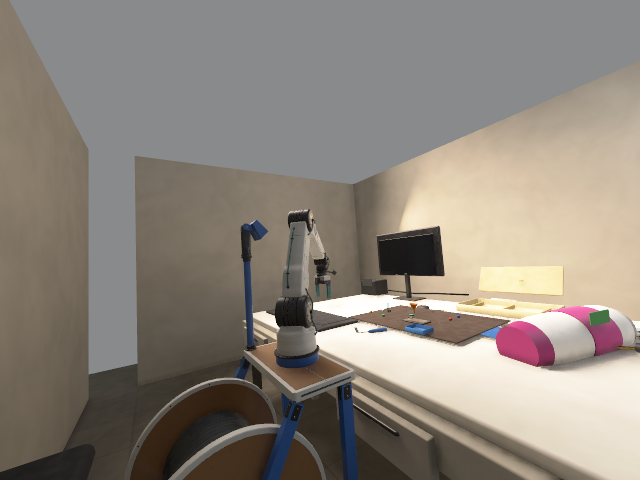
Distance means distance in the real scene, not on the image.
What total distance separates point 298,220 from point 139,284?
2612mm

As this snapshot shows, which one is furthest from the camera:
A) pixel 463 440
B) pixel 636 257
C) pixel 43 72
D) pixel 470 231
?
pixel 470 231

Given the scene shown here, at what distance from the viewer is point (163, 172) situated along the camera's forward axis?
3126 millimetres

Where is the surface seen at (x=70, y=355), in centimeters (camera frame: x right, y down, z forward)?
(-196.1, 90.8, 204.5)

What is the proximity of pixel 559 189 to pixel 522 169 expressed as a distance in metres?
0.369

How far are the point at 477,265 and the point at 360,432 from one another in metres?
2.555

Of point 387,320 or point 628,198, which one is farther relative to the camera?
point 628,198

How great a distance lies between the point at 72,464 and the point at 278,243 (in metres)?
3.023

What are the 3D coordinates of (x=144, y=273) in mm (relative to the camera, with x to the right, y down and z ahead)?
(-1974, 377, 2926)

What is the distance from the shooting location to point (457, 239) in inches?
123.64

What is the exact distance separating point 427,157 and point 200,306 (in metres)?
3.486

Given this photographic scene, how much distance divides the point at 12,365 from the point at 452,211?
3753 millimetres

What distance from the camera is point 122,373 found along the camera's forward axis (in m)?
3.177

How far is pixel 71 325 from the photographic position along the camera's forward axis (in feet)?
6.836

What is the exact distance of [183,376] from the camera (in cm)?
296.8

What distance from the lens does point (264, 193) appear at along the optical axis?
3799 millimetres

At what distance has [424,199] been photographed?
3.511 m

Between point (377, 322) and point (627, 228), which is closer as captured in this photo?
point (377, 322)

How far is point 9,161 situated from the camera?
3.977ft

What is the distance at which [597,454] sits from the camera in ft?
1.946

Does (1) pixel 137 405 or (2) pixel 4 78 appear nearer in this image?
(2) pixel 4 78

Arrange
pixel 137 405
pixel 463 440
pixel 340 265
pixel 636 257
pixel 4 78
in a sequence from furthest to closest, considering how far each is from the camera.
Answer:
pixel 340 265
pixel 137 405
pixel 636 257
pixel 4 78
pixel 463 440

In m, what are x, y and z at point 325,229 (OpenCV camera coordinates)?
(0.091, -0.174, 4.320)
